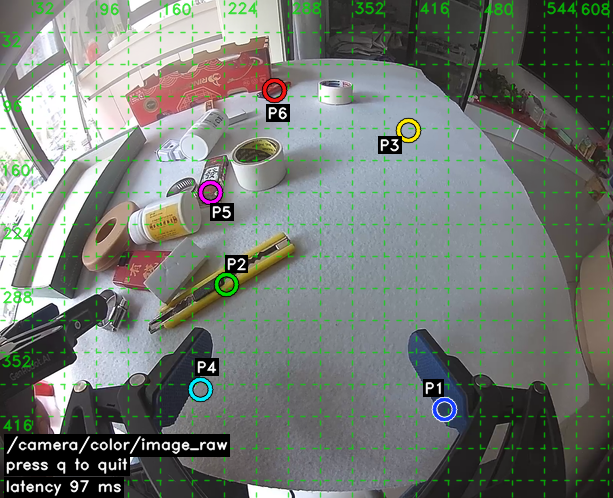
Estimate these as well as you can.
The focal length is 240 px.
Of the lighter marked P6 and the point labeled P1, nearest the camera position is the point labeled P1.
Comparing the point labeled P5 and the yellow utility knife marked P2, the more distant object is the point labeled P5.
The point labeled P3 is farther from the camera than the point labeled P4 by one hundred thirty-three millimetres.
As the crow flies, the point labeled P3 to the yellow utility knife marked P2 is two hundred eighty-six millimetres.
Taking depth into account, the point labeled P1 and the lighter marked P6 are four hundred fifty-three millimetres apart.
